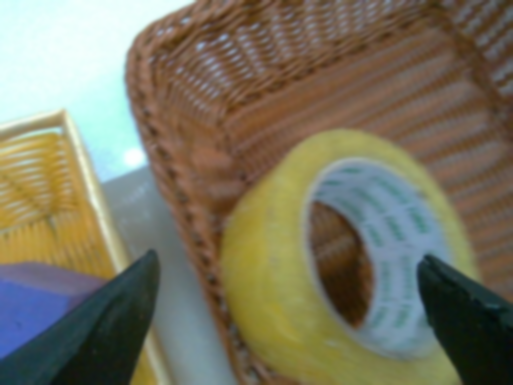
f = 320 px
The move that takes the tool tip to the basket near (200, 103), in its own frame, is five centimetres to the left, two centimetres up and fourteen centimetres forward.
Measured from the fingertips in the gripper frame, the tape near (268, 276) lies zero centimetres to the left, two centimetres down and two centimetres forward.
